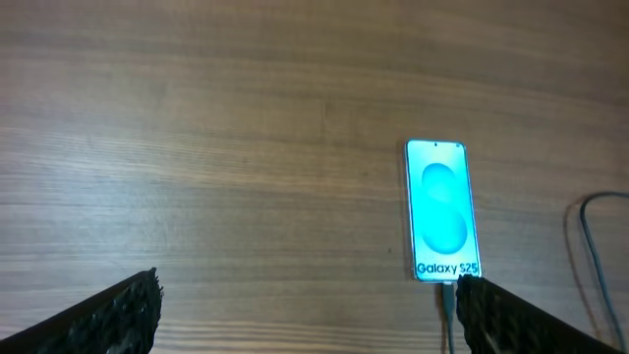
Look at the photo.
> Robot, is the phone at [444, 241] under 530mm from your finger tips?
Yes.
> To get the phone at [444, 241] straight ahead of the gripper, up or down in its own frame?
Down.
